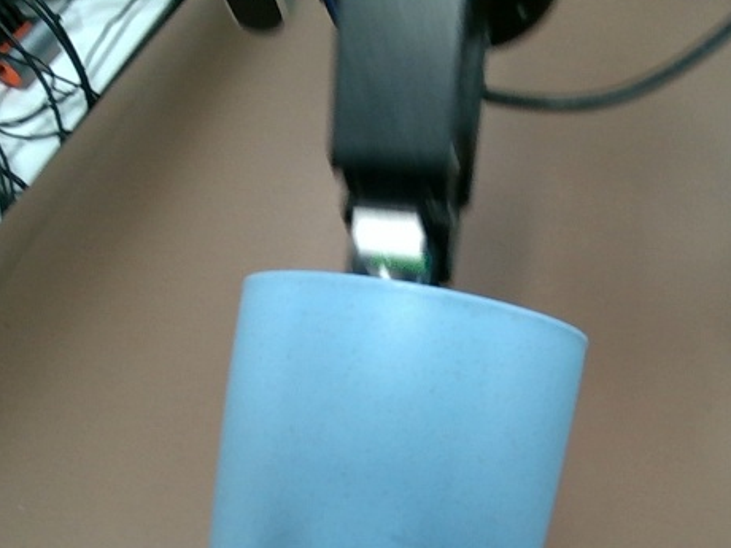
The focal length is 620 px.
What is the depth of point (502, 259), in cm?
68.9
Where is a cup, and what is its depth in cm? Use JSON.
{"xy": [398, 420], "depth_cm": 10.0}
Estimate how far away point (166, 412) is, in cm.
53.0
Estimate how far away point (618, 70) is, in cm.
92.6
